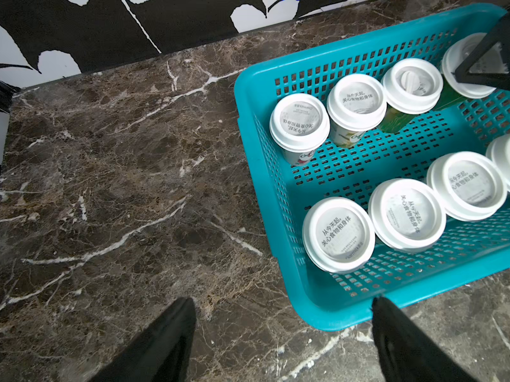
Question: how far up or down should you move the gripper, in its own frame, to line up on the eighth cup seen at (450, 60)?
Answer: up: 9.8 cm

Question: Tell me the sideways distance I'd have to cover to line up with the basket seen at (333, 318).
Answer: right: 3.8 cm

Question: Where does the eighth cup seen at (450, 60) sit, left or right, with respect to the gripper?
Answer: right

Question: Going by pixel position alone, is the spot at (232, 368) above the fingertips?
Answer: no

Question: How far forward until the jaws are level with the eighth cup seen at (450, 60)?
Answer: 23.4 cm

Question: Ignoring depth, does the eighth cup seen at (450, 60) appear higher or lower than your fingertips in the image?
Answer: higher

